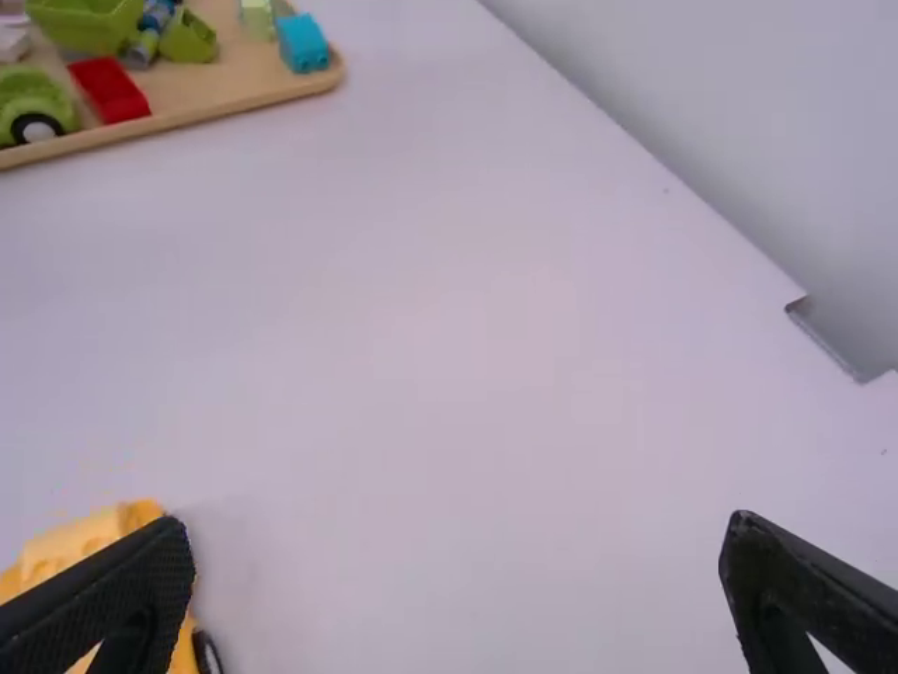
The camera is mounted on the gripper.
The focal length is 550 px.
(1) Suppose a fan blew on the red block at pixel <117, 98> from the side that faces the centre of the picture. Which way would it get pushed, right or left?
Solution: Left
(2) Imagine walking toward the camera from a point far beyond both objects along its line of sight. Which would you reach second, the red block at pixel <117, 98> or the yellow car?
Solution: The yellow car
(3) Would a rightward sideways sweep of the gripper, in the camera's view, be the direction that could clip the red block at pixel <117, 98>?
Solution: No
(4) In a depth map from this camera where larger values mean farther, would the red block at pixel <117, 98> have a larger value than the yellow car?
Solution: Yes
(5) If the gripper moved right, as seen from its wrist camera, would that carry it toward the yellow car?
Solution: No
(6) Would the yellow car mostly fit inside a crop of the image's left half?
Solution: Yes
